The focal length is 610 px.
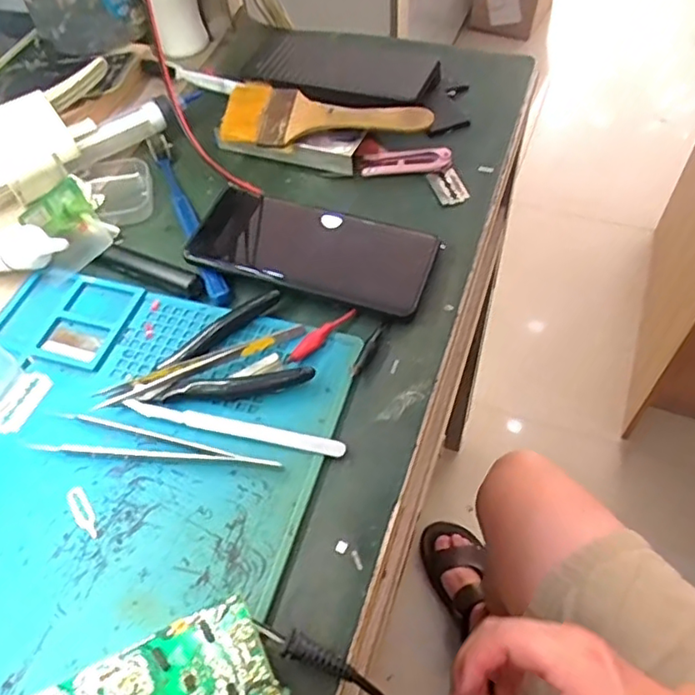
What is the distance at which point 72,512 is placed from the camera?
0.336m

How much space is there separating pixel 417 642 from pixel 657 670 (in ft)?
1.883

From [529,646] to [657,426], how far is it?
3.027 feet

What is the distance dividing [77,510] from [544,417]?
100.0 centimetres

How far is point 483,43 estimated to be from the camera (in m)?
2.129

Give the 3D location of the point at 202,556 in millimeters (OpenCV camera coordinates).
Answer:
(-75, 108, 318)

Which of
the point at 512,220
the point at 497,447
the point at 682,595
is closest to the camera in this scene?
the point at 682,595

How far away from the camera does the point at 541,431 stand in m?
1.185

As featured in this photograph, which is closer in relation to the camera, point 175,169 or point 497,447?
point 175,169

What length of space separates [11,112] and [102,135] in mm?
67

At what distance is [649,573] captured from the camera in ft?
1.703

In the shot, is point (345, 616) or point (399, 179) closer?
point (345, 616)

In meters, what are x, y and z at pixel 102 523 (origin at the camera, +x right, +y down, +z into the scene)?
(-0.133, 0.095, 0.332)

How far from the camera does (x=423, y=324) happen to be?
0.391 m

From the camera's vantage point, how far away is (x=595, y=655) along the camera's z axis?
344mm

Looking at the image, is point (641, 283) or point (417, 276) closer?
point (417, 276)

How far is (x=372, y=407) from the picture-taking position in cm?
36.3

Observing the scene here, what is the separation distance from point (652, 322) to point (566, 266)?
0.758ft

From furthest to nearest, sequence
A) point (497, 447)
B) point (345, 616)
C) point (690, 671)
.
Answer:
point (497, 447), point (690, 671), point (345, 616)

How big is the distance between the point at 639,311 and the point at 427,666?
863mm

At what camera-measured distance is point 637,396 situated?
4.912 feet

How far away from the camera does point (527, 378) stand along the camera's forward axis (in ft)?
4.016

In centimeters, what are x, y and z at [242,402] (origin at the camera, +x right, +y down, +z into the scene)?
(-6.3, 3.3, 36.9)
